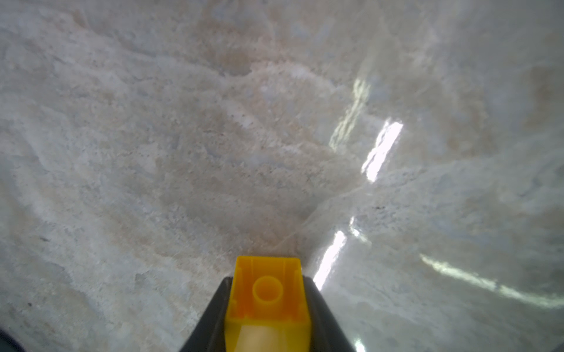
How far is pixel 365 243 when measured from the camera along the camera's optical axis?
0.092 metres

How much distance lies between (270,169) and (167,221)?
0.064m

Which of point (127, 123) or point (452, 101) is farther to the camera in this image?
point (127, 123)

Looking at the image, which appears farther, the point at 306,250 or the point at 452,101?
the point at 306,250

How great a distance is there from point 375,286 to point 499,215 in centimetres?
5.7

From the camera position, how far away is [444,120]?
72 millimetres

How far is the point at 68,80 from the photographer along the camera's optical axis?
90 millimetres

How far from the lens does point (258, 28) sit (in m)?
0.072

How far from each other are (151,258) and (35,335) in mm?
171

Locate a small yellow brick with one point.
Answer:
(266,301)

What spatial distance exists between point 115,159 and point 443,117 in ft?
0.470

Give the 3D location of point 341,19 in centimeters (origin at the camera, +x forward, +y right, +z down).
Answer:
(6.7, 2.5, -5.0)

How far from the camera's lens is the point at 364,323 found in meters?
0.109

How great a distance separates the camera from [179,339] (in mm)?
141

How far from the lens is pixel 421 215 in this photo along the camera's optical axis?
0.084 meters

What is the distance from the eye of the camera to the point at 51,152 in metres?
0.105

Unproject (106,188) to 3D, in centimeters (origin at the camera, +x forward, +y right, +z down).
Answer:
(10.7, -8.7, 0.7)
